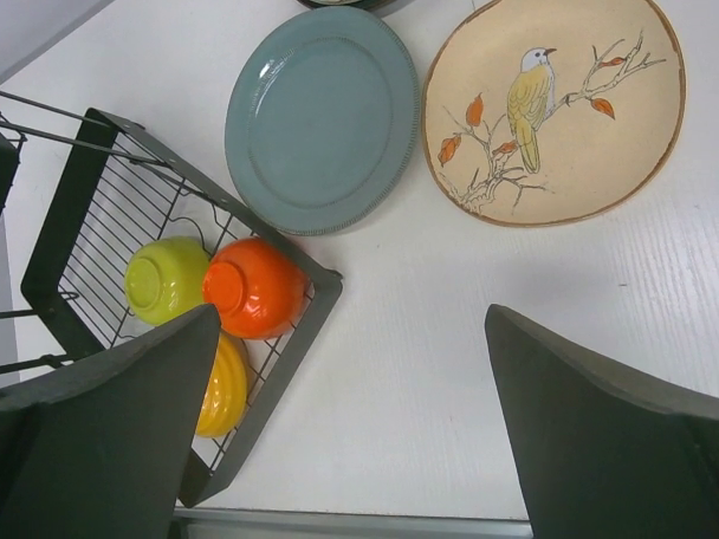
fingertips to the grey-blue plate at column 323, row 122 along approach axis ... 317 millimetres
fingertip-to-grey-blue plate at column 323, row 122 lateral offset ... left by 28 millimetres
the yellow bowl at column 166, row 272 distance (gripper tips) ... 401 millimetres
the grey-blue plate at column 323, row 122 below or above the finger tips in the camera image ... above
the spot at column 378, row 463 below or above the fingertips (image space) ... below
